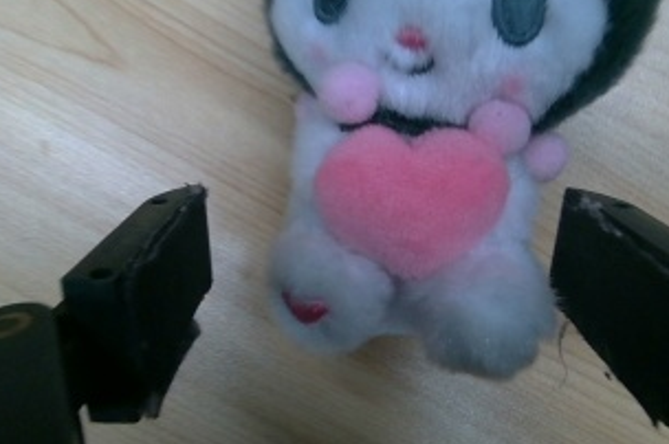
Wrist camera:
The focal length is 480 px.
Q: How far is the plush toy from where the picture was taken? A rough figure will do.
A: roughly 7cm
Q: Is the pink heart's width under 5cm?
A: yes
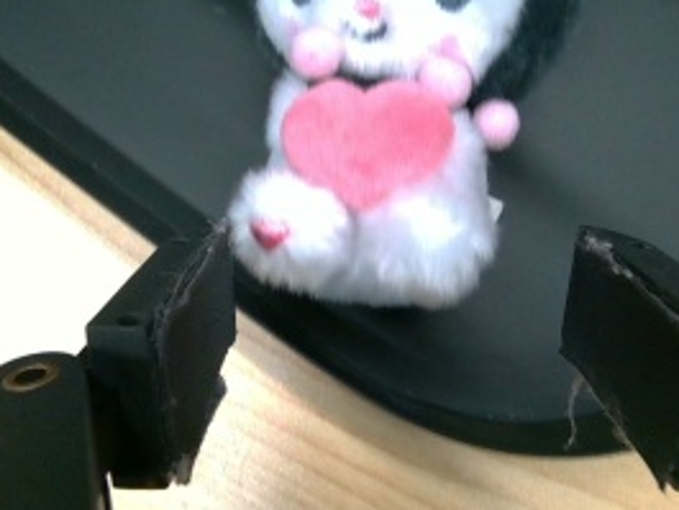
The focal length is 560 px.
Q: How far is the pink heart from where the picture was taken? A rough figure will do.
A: roughly 10cm
